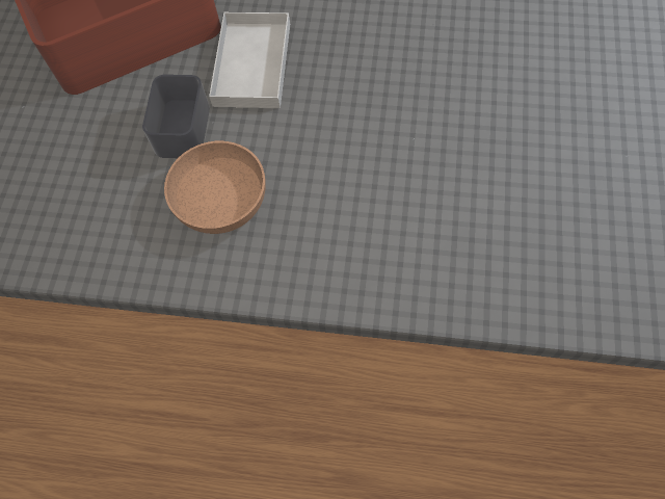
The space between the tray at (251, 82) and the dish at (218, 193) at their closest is 8.3 cm.
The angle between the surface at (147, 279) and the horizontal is 0°.
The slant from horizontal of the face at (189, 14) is 90°.
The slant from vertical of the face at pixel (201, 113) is 1°.
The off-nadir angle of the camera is 25°.
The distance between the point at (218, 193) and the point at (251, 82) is 19.6 cm.
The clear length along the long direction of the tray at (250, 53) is 15.7 cm.
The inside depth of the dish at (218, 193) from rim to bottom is 2.8 cm.
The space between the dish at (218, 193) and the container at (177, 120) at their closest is 0.8 cm.
